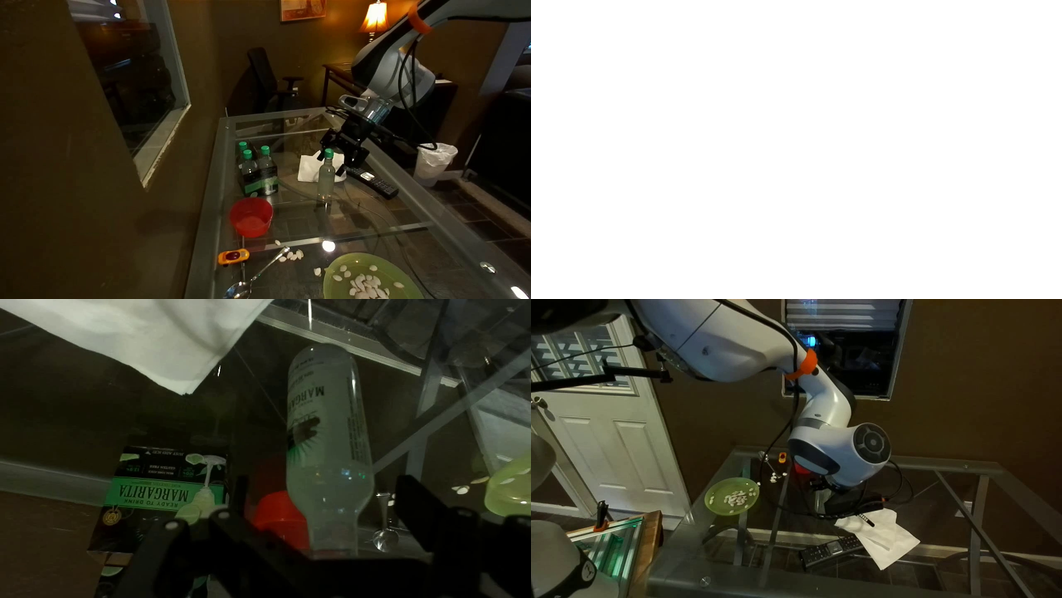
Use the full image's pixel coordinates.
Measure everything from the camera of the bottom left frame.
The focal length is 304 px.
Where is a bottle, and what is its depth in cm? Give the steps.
Position in the image: (329, 436)
Endpoints: (288, 449), (370, 449)
Span in pixels = 370 - 288 = 82 px
Real span ~ 4.3 cm
Distance = focal length * real span / span in pixels = 304 * 4.3 / 82 = 15.9 cm
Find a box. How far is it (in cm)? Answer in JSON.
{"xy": [155, 496], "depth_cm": 28.9}
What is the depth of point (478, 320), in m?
0.20
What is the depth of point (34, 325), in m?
0.22
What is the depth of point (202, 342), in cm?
19.7
